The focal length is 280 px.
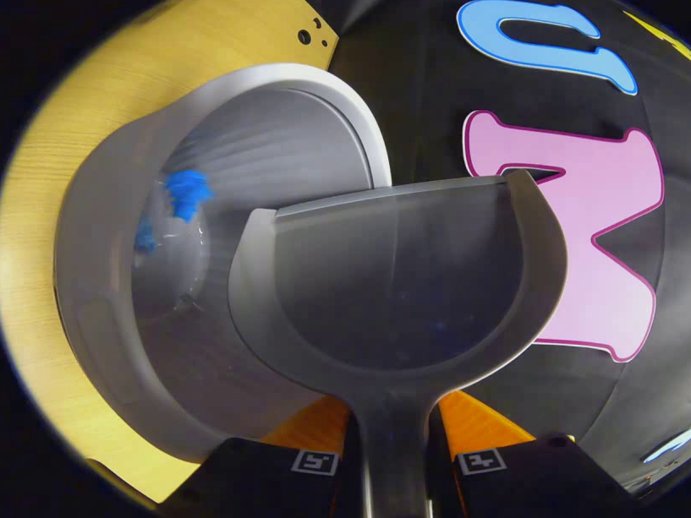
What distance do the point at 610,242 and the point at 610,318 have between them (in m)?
0.105

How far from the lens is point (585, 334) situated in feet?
0.699

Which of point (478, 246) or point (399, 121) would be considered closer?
point (478, 246)

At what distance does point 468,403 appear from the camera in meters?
0.097

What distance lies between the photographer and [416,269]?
166mm

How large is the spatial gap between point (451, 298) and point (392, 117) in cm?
34.1

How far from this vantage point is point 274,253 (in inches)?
7.76

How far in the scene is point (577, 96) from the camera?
194mm

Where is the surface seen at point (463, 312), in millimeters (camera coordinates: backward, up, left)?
(-147, -36, -69)

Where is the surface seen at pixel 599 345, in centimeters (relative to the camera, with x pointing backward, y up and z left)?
(-20.1, -12.0, -29.9)

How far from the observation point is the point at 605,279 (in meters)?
0.201

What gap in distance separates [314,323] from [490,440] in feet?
0.426

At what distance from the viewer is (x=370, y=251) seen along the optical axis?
179 mm

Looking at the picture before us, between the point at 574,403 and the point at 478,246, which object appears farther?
the point at 574,403

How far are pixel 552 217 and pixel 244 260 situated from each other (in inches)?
7.71

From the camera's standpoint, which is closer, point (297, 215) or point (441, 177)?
point (297, 215)

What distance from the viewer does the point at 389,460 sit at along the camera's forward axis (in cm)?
7.5

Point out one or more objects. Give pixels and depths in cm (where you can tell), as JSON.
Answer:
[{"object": "dustpan", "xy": [393, 291], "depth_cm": 16.6}, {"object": "crumpled blue paper trash", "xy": [188, 193]}]
